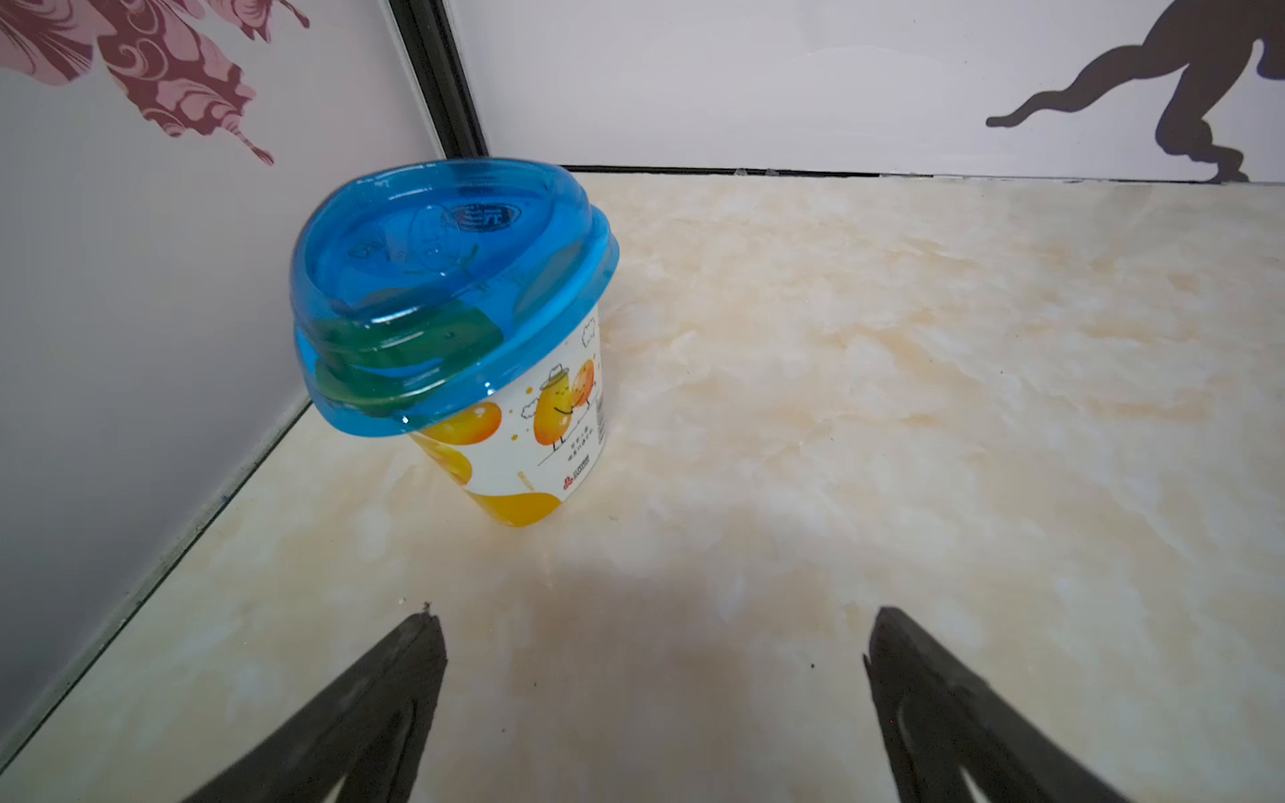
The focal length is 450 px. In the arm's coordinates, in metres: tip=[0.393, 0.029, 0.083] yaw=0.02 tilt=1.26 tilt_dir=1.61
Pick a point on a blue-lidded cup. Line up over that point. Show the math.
Blue-lidded cup: at (452, 307)
Spot straight below the gripper: (659, 718)
Error right in the picture ≈ -0.047 m
Error up in the picture ≈ 0.061 m
Picture right, in the arm's axes = (cos(yaw), sin(yaw)) = (cos(0.02), sin(0.02)) = (1.000, 0.020)
Picture up, in the arm's axes = (-sin(yaw), cos(yaw)) = (-0.020, 1.000)
Move = error right × picture right + error up × picture up = -0.047 × (1.000, 0.020) + 0.061 × (-0.020, 1.000) = (-0.048, 0.060) m
Target = tip + move = (0.393, 0.029) + (-0.048, 0.060) = (0.345, 0.089) m
Length of the move = √((-0.048)² + 0.060²) = 0.077 m
Already lined up (within 0.02 m)? 0.077 ≥ 0.02, so no
